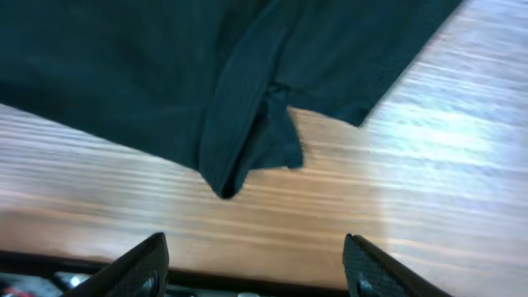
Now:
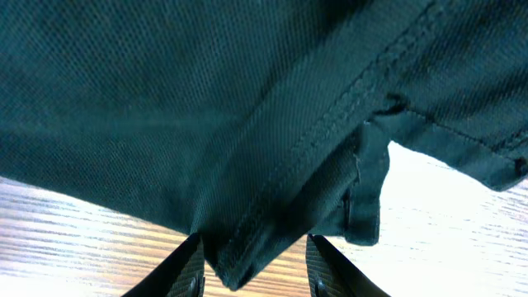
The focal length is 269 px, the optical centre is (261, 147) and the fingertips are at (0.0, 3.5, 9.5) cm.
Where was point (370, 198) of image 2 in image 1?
[291, 140]
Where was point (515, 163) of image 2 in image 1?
[357, 110]
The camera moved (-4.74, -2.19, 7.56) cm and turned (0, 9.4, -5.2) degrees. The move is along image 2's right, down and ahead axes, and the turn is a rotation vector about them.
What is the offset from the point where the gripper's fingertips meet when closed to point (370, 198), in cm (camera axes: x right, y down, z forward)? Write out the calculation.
In image 1: (291, 140)
Lens distortion: small
With the camera's turn undone = (291, 140) rotated by (0, -9.4, 5.2) degrees = (247, 141)
Shift in x = 247 - 370 = -123 px
Pixels from centre = 247 - 261 = -14 px
Depth = (focal length × move right - pixels from centre × move ahead) / shift = (269 × (-4.74) - (-14) × 7.56) / (-123) = (-1275.06 - (-105.84)) / (-123) = -1169.22 / (-123) = 9.5 cm
Right of the camera = (x - centre x) × depth / focal length = (370 - 261) × 9.5 / 269 = 3.8 cm
Down from the camera = (y - centre y) × depth / focal length = (198 - 147) × 9.5 / 269 = 1.8 cm
Offset = (right, down, depth) - fingertips = (3.8, 1.8, 9.5) - (0.0, 3.5, 9.5) = (3.8, -1.7, 0.0) cm
Between the fingers? maybe
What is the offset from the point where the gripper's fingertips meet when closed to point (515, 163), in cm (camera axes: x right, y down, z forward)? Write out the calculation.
In image 1: (357, 110)
Lens distortion: small
With the camera's turn undone = (357, 110) rotated by (0, -9.4, 5.2) degrees = (312, 118)
Shift in x = 312 - 515 = -203 px
Pixels from centre = 312 - 261 = 51 px
Depth = (focal length × move right - pixels from centre × move ahead) / shift = (269 × (-4.74) - 51 × 7.56) / (-203) = (-1275.06 - 385.56) / (-203) = -1660.62 / (-203) = 8.2 cm
Right of the camera = (x - centre x) × depth / focal length = (515 - 261) × 8.2 / 269 = 7.7 cm
Down from the camera = (y - centre y) × depth / focal length = (163 - 147) × 8.2 / 269 = 0.5 cm
Offset = (right, down, depth) - fingertips = (7.7, 0.5, 8.2) - (0.0, 3.5, 9.5) = (7.7, -3.0, -1.3) cm
Between the fingers? no
